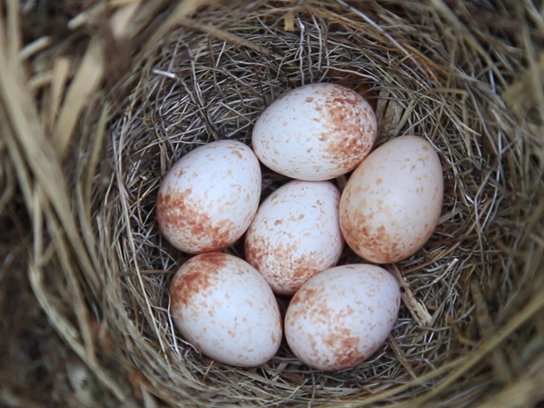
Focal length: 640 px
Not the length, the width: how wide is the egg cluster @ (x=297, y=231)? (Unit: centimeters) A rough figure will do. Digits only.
4
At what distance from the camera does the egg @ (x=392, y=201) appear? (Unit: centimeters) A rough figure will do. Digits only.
9
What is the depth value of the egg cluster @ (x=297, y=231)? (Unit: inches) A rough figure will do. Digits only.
4
